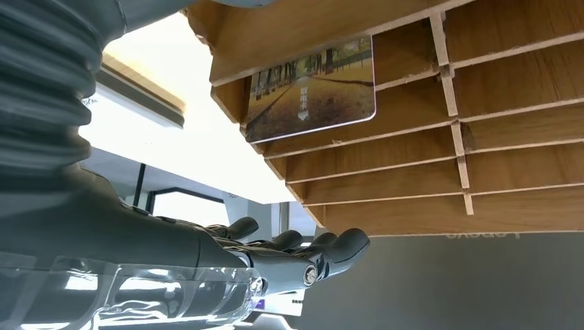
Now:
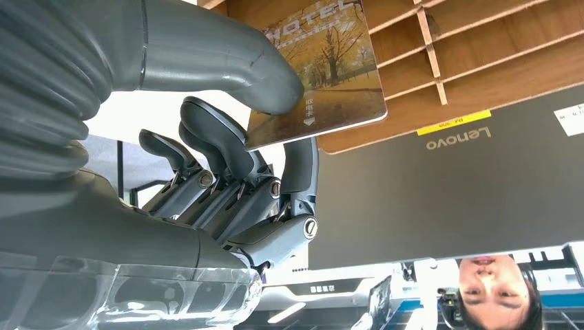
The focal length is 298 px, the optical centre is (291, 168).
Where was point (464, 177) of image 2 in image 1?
[484, 280]
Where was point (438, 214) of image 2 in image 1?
[447, 318]
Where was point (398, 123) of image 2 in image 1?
[414, 220]
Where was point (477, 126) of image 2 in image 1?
hidden
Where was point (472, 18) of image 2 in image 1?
[515, 140]
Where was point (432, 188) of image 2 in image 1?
[445, 285]
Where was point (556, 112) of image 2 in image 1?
out of view
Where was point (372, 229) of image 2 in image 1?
[371, 315]
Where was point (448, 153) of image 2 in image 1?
[469, 248]
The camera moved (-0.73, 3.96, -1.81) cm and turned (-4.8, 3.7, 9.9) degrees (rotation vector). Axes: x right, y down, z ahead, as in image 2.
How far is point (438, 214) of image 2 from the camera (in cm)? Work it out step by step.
Same point in image 1: (447, 318)
Lens distortion: small
Without the rotation = (447, 318) rotated by (4.8, -3.7, -9.9) degrees = (438, 259)
Parallax in y = 259 - 214 = 45 px
Pixels from centre = 259 - 168 = 91 px
Depth = (focal length * move down - pixels from centre * move ahead) / parallax = (298 * 3.96 - 91 * (-1.81)) / 45 = (1180.08 - (-164.71)) / 45 = 1344.79 / 45 = 29.9 cm
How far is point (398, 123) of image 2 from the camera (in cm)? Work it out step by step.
Same point in image 1: (414, 220)
Lens distortion: small
Without the rotation = (414, 220) rotated by (4.8, -3.7, -9.9) degrees = (396, 174)
Parallax in y = 174 - 123 = 51 px
Pixels from centre = 174 - 168 = 6 px
Depth = (focal length * move down - pixels from centre * move ahead) / parallax = (298 * 3.96 - 6 * (-1.81)) / 51 = (1180.08 - (-10.86)) / 51 = 1190.94 / 51 = 23.4 cm
